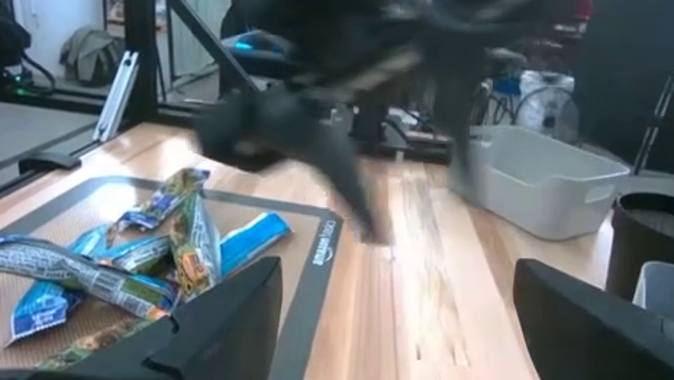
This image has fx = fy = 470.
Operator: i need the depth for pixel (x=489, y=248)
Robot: ~50.7 cm
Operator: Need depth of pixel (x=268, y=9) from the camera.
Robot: ~18.5 cm
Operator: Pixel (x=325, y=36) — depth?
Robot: ~22.0 cm
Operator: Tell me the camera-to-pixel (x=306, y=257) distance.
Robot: ~44.7 cm
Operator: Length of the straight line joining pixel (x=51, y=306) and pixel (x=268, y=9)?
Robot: ~25.3 cm
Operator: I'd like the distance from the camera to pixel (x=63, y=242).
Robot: ~42.5 cm
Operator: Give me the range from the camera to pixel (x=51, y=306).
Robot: ~31.3 cm
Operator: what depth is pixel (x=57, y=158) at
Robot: ~58.5 cm
